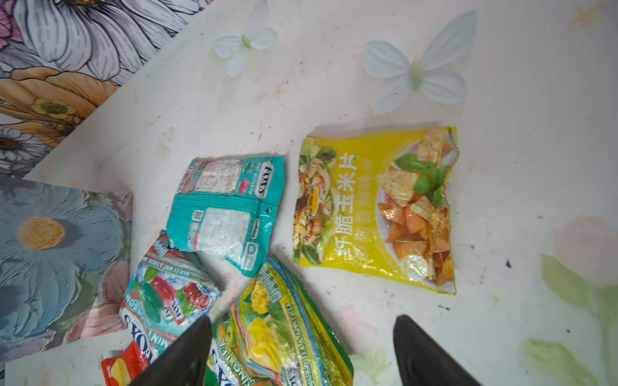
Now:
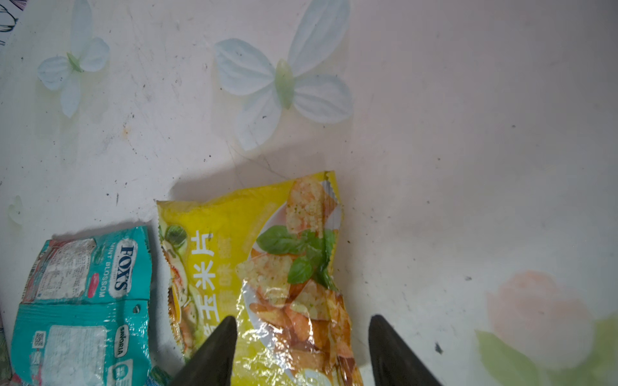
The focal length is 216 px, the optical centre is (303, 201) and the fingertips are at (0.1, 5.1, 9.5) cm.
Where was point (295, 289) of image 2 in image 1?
[415, 197]
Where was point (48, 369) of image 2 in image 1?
[204, 234]
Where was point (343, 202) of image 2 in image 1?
[459, 148]
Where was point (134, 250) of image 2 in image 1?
[272, 171]
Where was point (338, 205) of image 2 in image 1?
[454, 149]
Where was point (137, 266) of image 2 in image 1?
[272, 182]
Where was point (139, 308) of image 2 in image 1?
[271, 210]
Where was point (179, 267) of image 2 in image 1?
[325, 175]
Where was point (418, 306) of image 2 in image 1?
[496, 233]
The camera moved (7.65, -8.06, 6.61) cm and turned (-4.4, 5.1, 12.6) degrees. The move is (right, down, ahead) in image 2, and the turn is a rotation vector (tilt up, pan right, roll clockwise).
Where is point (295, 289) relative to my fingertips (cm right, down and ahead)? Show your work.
Same point in image 1: (415, 197)
Lens distortion: small
With the camera's turn undone = (415, 197) rotated by (4.4, -5.1, -12.6) degrees = (387, 159)
Shift in y = 159 - 289 = -130 px
Pixels from centre = 159 - 201 = -42 px
Depth = (focal length · move down - pixels from centre · move ahead) / shift = (216 · (-8.06) - (-42) · 6.61) / (-130) = (-1740.96 - (-277.62)) / (-130) = -1463.34 / (-130) = 11.3 cm
Right of the camera ≈ -0.4 cm
Down from the camera ≈ 4.2 cm
Offset = (right, down, depth) - fingertips = (-0.4, 4.2, 11.3) - (0.1, 5.1, 9.5) = (-0.5, -0.9, 1.8) cm
Would the fingertips close on that exact spot? no
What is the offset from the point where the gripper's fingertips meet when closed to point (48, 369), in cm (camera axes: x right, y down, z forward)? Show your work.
Same point in image 1: (204, 234)
Lens distortion: small
With the camera's turn undone = (204, 234) rotated by (4.4, -5.1, -12.6) degrees = (190, 242)
Shift in x = 190 - 48 = 142 px
Pixels from centre = 190 - 303 = -113 px
Depth = (focal length · move right - pixels from centre · move ahead) / shift = (216 · 7.65 - (-113) · 6.61) / 142 = (1652.4 - (-746.93)) / 142 = 2399.33 / 142 = 16.9 cm
Right of the camera ≈ -20.0 cm
Down from the camera ≈ 12.2 cm
Offset = (right, down, depth) - fingertips = (-20.0, 12.2, 16.9) - (0.1, 5.1, 9.5) = (-20.1, 7.1, 7.4) cm
Would the fingertips close on that exact spot? no
